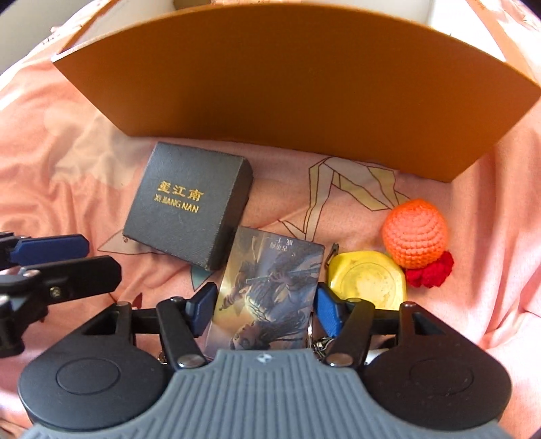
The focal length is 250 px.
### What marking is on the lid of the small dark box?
Gold lettering

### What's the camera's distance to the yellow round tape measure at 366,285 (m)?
0.140

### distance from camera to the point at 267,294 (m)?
0.127

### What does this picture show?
A black gripper reaches towards small items on a patterned pinkish cloth, including a dark box, an illustrated object, a round yellow item and an orange ball, with an open orange-brown box behind them.

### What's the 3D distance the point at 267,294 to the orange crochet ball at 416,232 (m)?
0.088

